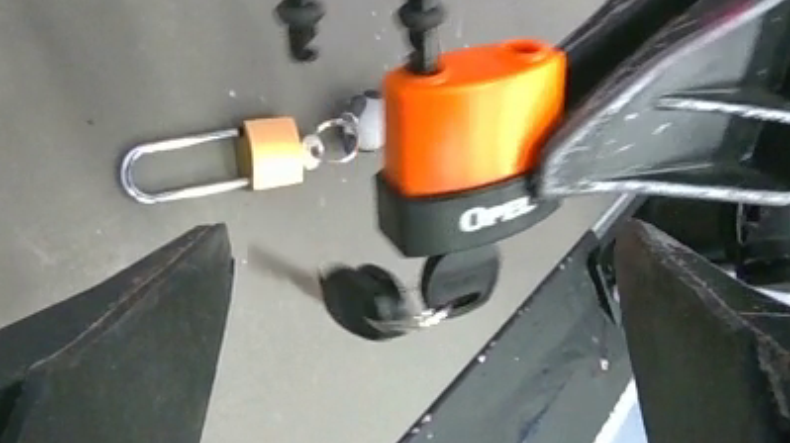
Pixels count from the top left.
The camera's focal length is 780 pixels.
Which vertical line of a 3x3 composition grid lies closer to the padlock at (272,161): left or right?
left

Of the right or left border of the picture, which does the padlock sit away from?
right

